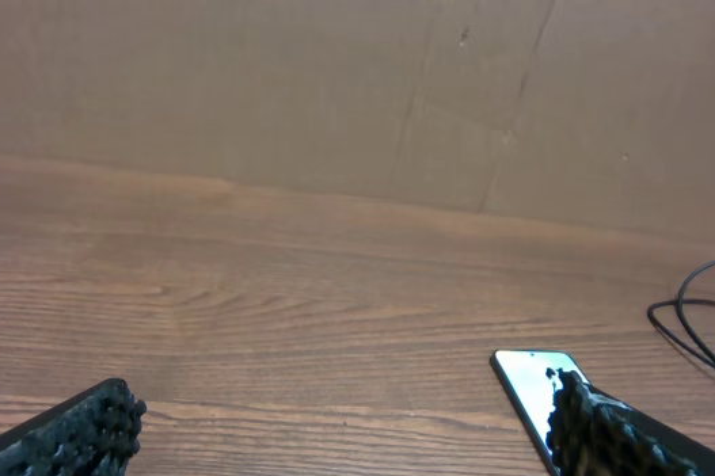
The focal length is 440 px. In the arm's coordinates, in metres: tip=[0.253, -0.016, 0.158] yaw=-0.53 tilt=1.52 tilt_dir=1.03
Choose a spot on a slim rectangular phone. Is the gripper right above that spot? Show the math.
Slim rectangular phone: pixel (520, 366)
Going straight down, the gripper lands: below the picture
Error right in the picture ≈ 0.179 m
Error up in the picture ≈ 0.203 m
Picture right, in the arm's axes = (cos(yaw), sin(yaw)) = (cos(-0.53), sin(-0.53)) = (0.863, -0.506)
Picture up, in the arm's axes = (-sin(yaw), cos(yaw)) = (0.506, 0.863)
Move = error right × picture right + error up × picture up = 0.179 × (0.863, -0.506) + 0.203 × (0.506, 0.863) = (0.257, 0.085) m
Target = tip + move = (0.253, -0.016) + (0.257, 0.085) = (0.510, 0.069) m
Length of the move = √(0.257² + 0.085²) = 0.271 m
Lined up (within 0.02 m)? 0.271 ≥ 0.02, so no
